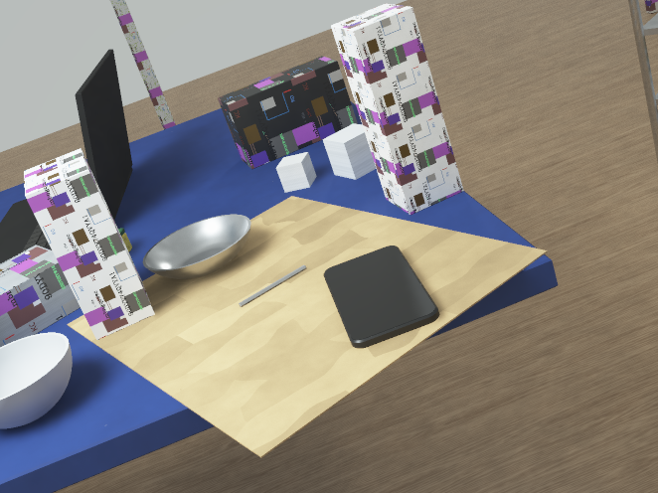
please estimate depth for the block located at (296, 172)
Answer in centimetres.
110.9 centimetres

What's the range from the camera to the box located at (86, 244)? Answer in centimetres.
87.2 centimetres

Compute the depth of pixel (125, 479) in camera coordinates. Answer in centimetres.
177.6 centimetres

